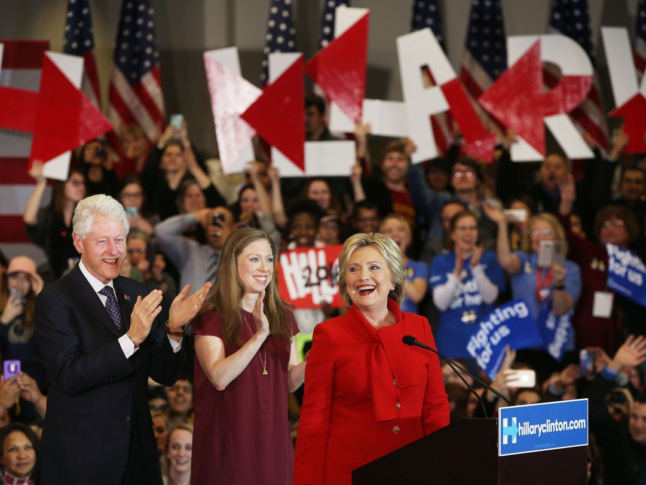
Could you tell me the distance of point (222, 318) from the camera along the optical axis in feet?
22.2

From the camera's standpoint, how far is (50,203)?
45.3 ft

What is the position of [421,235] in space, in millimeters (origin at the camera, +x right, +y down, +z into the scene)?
(701, -47, 14106)

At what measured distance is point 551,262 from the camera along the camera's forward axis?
42.2 feet

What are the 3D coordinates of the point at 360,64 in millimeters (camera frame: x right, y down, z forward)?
(283, -1339, 14838)

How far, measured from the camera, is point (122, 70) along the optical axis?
54.5ft

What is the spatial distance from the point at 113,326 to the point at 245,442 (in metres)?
0.66

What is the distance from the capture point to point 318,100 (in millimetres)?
15219

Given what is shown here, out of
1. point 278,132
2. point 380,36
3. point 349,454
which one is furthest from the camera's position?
point 380,36

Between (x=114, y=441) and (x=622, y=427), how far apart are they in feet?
15.9

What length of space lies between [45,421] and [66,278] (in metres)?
0.47

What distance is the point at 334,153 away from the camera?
14.4m

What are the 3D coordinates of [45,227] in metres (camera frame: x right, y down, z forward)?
(-1.89, -0.10, 13.43)

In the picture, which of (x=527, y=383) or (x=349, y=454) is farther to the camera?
(x=527, y=383)

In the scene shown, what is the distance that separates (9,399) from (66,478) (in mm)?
3821

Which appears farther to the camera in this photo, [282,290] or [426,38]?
[426,38]

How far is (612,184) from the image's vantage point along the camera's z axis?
1514 centimetres

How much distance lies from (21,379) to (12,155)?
513 centimetres

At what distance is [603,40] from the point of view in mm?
17999

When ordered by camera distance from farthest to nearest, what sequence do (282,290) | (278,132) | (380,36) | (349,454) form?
(380,36) > (278,132) > (282,290) > (349,454)

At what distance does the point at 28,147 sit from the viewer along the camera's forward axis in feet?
48.5

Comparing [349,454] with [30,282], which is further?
[30,282]

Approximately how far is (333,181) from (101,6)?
4.16 metres
